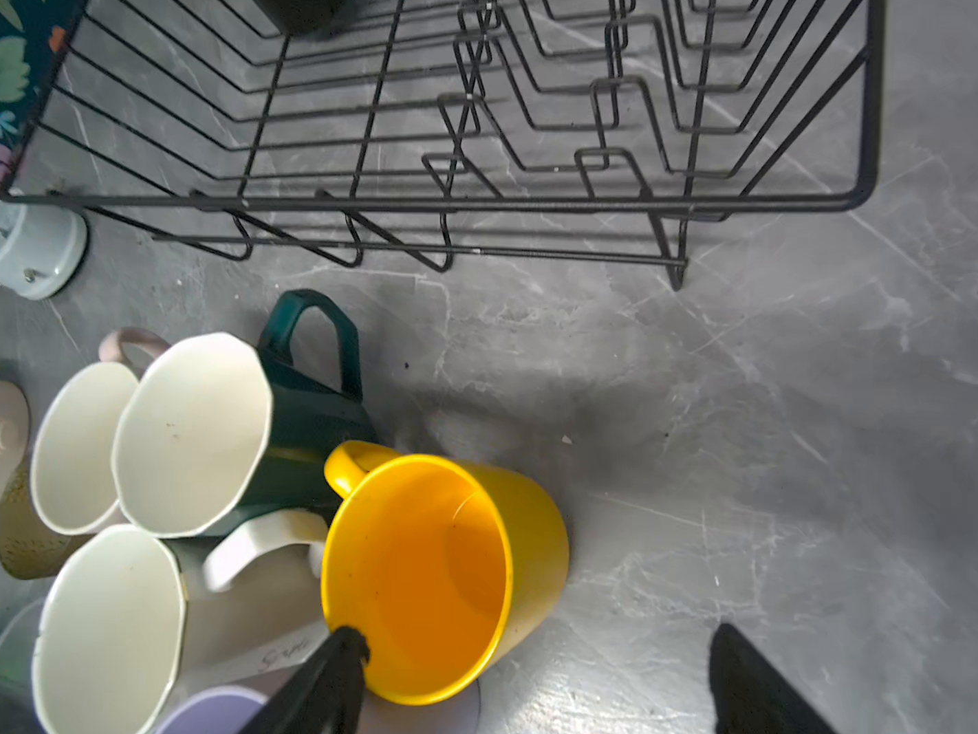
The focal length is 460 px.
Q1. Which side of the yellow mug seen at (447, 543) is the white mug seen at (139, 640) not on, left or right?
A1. right

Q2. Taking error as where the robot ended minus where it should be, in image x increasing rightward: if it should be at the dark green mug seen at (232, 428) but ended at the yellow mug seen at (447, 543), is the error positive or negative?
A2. positive

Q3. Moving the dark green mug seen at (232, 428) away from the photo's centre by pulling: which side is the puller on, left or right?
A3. left

